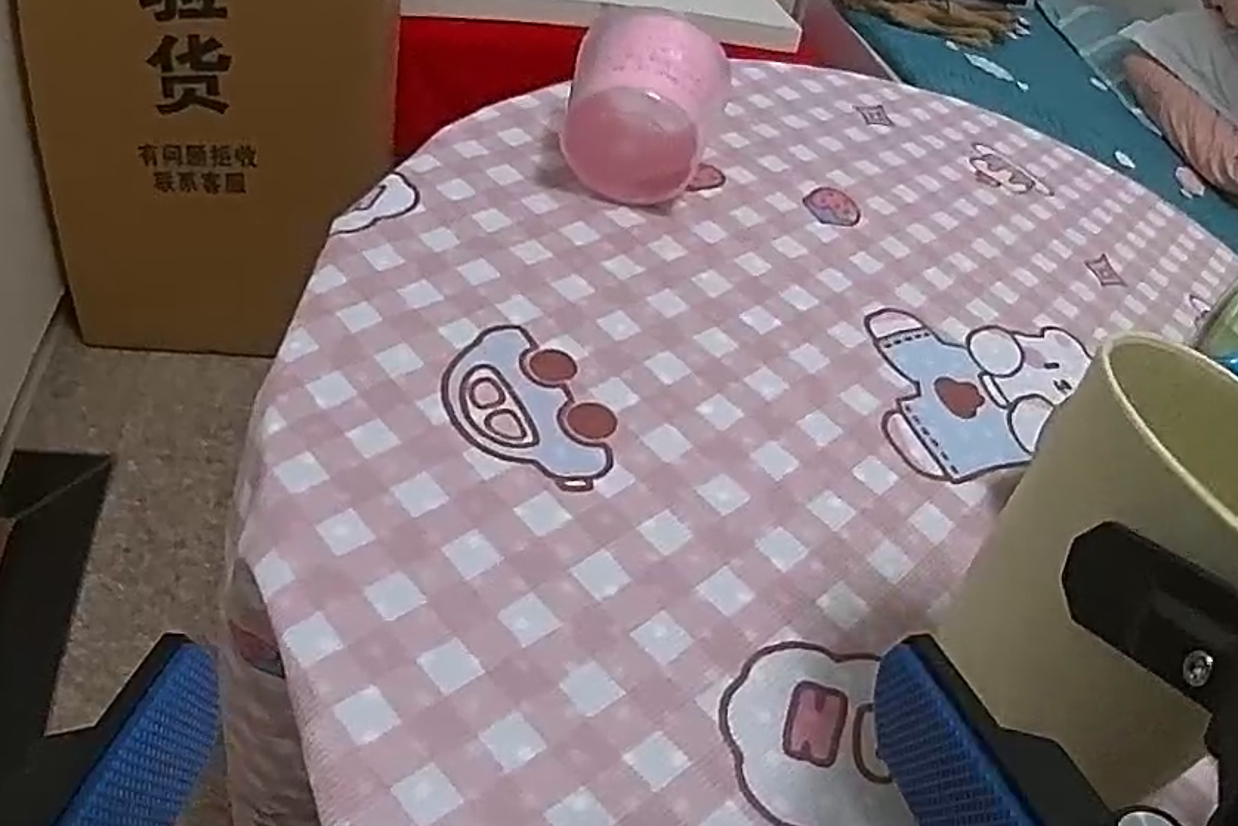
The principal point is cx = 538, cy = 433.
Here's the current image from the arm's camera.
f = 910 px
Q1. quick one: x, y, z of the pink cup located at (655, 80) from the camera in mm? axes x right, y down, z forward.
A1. (42, -120, 332)

